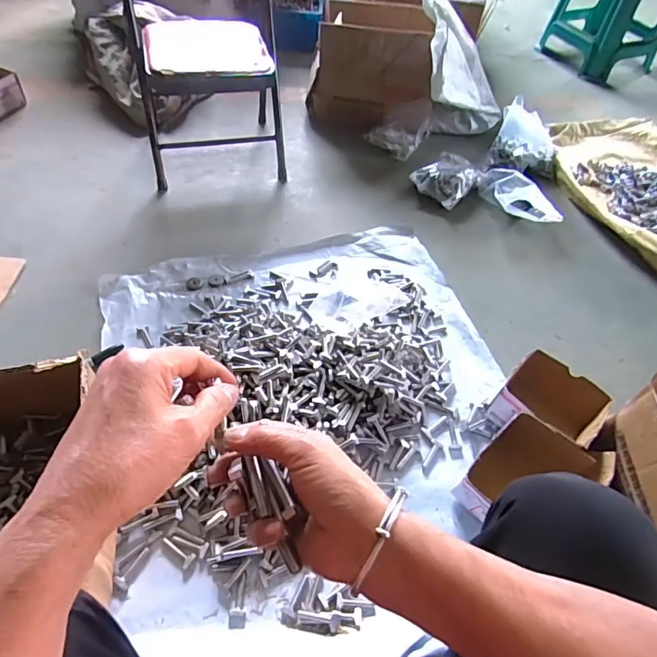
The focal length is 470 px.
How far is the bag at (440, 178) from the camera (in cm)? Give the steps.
Edge pixels: (424, 195), (463, 157)
True span ~ 14.1 cm
Span in pixels = sqrt((463 - 424)**2 + (195 - 157)**2) = 54 px
Distance = focal length * true span / span in pixels = 470 * 14.1 / 54 = 122.7 cm
